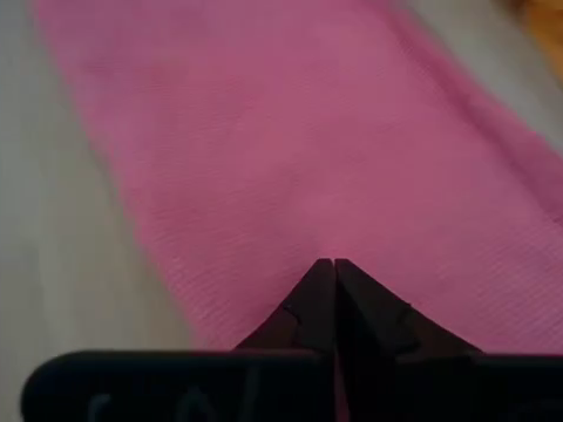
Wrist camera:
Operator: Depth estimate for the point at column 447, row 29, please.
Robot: 18.1 cm.
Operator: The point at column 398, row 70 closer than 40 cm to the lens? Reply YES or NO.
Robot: YES.
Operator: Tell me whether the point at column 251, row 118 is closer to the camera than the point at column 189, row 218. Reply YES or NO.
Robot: NO.
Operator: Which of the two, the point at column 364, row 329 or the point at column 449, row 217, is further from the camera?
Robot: The point at column 449, row 217.
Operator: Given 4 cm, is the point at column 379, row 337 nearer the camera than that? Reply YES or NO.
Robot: NO.
